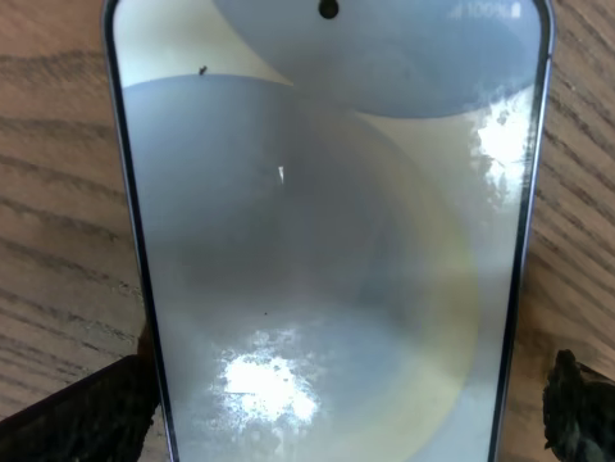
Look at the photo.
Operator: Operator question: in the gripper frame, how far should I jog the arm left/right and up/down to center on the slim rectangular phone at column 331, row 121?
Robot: It's 0.004 m left and 0.056 m up.
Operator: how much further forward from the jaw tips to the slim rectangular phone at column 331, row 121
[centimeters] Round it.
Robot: Something like 1 centimeter.
